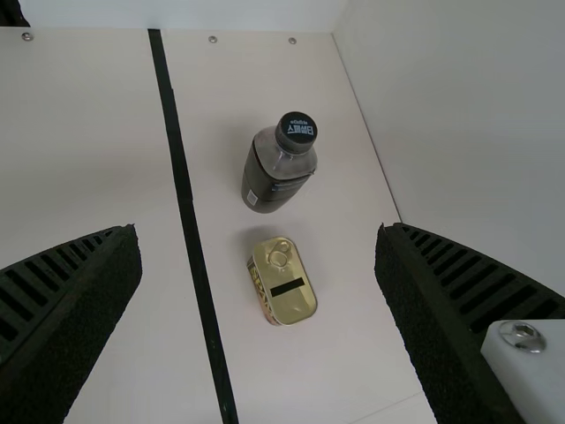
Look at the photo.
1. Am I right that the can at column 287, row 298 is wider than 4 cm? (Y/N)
Y
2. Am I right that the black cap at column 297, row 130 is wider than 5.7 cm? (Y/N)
N
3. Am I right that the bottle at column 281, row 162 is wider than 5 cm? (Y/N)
Y
